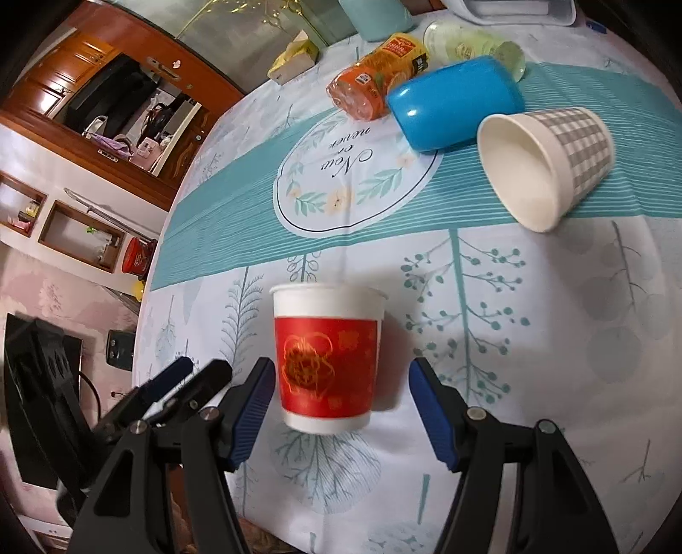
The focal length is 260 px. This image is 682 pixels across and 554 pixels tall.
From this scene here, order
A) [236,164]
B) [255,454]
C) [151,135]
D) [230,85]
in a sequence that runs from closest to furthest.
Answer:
[255,454] → [236,164] → [230,85] → [151,135]

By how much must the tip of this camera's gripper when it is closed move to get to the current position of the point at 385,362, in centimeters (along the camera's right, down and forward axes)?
(2.7, 0.8, 3.3)

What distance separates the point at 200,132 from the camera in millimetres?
1261

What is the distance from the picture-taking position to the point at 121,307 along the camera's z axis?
4.152 ft

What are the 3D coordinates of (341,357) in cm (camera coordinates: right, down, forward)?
(0.0, 3.1, 12.3)

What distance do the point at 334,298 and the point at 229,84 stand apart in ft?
2.668

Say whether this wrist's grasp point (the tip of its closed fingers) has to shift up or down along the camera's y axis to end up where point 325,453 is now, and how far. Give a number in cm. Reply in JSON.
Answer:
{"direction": "down", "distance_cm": 7.7}

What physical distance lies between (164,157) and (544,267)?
1.632 meters

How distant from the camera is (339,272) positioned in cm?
20.1

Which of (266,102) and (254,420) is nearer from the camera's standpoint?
(254,420)

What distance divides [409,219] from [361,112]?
0.479 feet

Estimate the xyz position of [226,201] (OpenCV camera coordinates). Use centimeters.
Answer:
(-17.6, -14.0, 35.1)

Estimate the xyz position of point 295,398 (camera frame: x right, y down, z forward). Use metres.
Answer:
(-0.024, 0.053, 0.125)

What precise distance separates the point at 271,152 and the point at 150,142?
1.394m

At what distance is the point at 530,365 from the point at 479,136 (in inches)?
5.51

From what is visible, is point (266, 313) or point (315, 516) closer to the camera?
point (315, 516)

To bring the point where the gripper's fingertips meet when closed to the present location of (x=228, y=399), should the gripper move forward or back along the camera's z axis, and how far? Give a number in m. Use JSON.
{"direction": "back", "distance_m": 0.043}

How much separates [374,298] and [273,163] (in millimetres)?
274

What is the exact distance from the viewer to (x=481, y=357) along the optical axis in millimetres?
132

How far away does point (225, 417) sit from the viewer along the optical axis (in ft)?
0.247

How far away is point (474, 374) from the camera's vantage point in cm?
13.1

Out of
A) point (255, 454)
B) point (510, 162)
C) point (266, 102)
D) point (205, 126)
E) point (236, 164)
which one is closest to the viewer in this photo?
point (510, 162)

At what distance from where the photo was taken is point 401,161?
0.202m

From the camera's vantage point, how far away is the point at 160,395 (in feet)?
0.569

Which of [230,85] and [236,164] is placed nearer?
[236,164]

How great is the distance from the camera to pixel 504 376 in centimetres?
12.2

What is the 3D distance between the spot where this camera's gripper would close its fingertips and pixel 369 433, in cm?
6.0
